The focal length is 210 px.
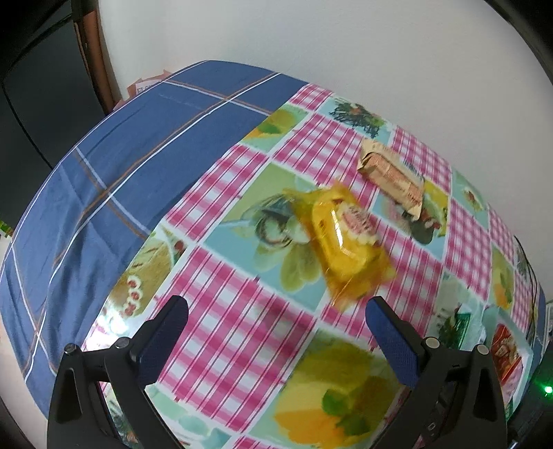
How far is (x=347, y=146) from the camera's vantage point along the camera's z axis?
0.811 ft

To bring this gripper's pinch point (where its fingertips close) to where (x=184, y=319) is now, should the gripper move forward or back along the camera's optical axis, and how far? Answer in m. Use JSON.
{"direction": "back", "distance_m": 0.031}

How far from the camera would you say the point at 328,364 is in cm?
15.0

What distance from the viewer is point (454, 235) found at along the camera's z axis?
0.699 feet

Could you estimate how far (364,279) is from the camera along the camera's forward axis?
0.510ft

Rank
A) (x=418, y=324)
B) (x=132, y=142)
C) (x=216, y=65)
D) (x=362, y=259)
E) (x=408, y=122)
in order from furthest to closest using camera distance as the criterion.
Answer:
(x=216, y=65) → (x=408, y=122) → (x=132, y=142) → (x=418, y=324) → (x=362, y=259)

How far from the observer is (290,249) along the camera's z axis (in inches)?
7.40

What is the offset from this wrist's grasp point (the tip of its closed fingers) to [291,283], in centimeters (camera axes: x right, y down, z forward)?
(1.4, 0.4, 4.5)

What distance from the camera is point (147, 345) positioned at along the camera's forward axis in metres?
0.063

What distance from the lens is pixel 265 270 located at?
17.8cm

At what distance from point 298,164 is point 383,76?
0.243 metres

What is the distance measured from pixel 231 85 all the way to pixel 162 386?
429 millimetres

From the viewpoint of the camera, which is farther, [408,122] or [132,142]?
[408,122]

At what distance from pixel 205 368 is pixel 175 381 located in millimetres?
31

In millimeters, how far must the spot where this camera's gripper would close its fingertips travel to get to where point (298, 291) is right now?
48

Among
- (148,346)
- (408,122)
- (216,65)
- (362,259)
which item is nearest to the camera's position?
(148,346)

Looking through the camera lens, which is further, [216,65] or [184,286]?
[216,65]

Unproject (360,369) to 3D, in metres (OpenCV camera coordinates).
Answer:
(0.074, 0.116, 0.149)

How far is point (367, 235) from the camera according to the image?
14.6cm

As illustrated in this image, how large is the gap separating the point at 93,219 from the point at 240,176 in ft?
0.586

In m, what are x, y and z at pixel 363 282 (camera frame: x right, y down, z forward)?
(0.069, 0.036, 0.156)

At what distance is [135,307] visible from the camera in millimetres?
151

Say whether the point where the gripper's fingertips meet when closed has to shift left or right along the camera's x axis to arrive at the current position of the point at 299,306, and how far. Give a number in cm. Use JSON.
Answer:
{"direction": "right", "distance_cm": 2.0}

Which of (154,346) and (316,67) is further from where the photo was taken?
(316,67)

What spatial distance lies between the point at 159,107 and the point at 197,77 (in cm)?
11.9

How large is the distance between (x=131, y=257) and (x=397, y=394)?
29.0cm

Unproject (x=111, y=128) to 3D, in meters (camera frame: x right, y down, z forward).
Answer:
(-0.272, -0.179, 0.237)
